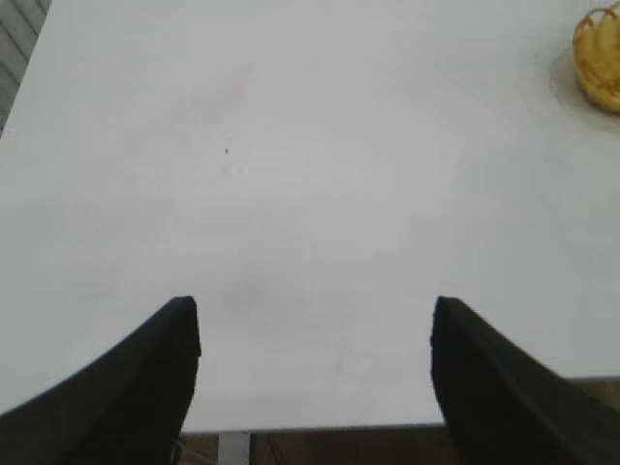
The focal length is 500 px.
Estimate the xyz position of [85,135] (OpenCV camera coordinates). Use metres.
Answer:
(-0.213, -0.078, 0.464)

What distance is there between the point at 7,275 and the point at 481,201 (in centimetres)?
38.0

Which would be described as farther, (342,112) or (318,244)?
(342,112)

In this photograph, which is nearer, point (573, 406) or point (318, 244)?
point (573, 406)

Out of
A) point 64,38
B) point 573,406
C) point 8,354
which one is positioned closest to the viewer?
point 573,406

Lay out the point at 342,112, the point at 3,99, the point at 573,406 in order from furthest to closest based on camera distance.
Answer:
the point at 3,99, the point at 342,112, the point at 573,406

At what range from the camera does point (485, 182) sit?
41.6cm

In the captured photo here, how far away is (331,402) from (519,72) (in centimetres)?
35.0

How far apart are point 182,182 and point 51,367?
172 mm

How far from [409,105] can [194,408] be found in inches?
12.33

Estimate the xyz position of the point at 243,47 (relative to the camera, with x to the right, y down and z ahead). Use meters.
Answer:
(-0.074, -0.176, 0.515)

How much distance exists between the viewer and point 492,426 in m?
0.095

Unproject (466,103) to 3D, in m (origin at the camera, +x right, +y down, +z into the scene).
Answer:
(0.138, -0.107, 0.461)

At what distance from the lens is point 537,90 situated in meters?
0.465

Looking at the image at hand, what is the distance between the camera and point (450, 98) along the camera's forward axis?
465 millimetres

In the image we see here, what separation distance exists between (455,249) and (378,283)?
0.067 metres

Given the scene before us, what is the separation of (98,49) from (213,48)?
0.120m

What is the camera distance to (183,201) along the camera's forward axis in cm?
42.2

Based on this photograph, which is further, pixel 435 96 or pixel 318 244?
pixel 435 96

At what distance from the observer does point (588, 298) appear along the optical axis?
36.0cm

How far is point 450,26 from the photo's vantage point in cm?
51.5

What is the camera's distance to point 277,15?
537 millimetres

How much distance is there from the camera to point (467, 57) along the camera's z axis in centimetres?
49.1
